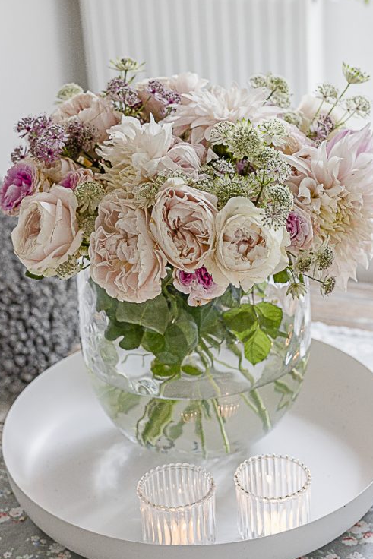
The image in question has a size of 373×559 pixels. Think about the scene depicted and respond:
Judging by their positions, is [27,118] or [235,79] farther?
[235,79]

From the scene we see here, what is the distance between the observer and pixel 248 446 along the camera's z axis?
41.6 inches

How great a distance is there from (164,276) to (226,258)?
0.22ft

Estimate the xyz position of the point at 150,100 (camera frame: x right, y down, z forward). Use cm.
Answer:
(-4, -19, 97)

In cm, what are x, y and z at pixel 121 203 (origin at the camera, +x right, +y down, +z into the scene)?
(-6, -7, 84)

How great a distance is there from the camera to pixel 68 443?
1.13 meters

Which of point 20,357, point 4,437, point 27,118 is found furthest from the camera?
point 20,357

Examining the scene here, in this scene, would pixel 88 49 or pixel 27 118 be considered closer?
pixel 27 118

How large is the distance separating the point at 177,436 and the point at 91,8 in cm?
175

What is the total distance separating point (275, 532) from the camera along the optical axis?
0.92m

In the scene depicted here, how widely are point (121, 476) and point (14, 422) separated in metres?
0.17

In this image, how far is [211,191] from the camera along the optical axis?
0.83m

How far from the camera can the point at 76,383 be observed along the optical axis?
1.23m

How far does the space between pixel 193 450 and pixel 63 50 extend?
1.84 meters

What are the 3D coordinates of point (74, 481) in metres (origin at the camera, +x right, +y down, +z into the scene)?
(-0.13, 0.23, 1.06)

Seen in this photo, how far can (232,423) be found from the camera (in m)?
1.00

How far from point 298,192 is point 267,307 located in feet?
0.50

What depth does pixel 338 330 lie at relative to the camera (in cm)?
133

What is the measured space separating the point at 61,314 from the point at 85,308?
0.69 meters

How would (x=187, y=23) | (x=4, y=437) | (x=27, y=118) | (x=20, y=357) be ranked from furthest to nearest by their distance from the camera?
(x=187, y=23)
(x=20, y=357)
(x=4, y=437)
(x=27, y=118)

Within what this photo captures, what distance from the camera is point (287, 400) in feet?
3.37

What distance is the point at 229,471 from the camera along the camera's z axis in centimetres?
105

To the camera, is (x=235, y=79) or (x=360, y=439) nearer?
(x=360, y=439)
